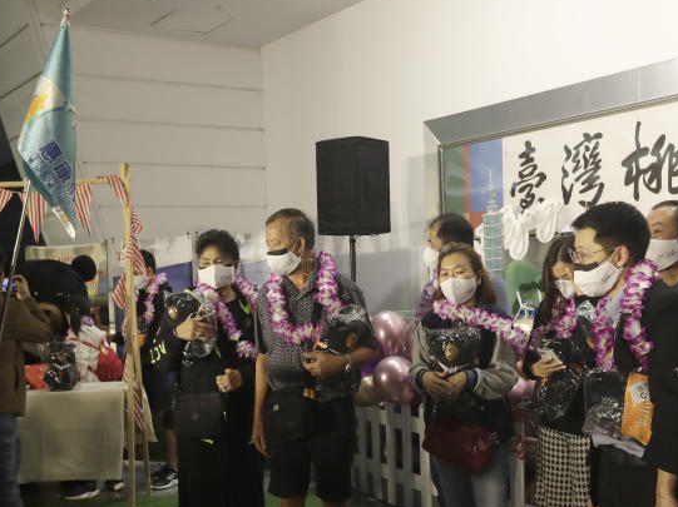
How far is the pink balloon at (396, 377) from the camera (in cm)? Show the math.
Opposite edges: (394, 356), (394, 404)
Physical span ≈ 26.2 cm
Apparent span = 404 − 356 = 48 px
Focal length ≈ 850 px
Depth = focal length × physical span / apparent span = 850 × 26.2 / 48 = 464.0 cm
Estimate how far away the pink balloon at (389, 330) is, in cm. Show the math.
Opposite edges: (389, 310), (389, 356)
Physical span ≈ 26.7 cm
Apparent span = 356 − 310 = 46 px
Depth = focal length × physical span / apparent span = 850 × 26.7 / 46 = 493.4 cm
